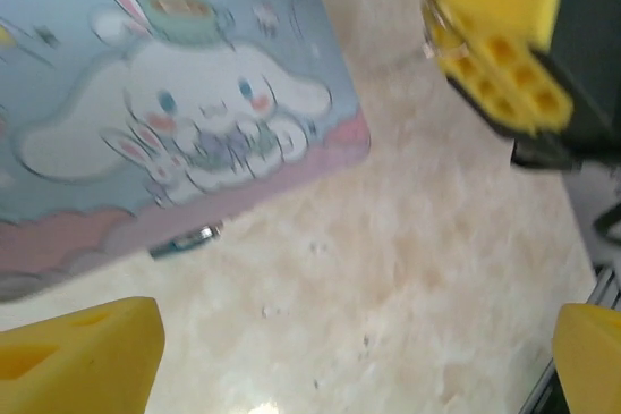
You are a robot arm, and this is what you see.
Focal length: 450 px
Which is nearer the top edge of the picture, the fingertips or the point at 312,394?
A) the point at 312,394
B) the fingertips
B

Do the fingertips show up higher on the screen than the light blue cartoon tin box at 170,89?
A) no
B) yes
A

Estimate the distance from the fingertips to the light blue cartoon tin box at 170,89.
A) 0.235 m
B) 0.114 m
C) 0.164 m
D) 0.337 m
B

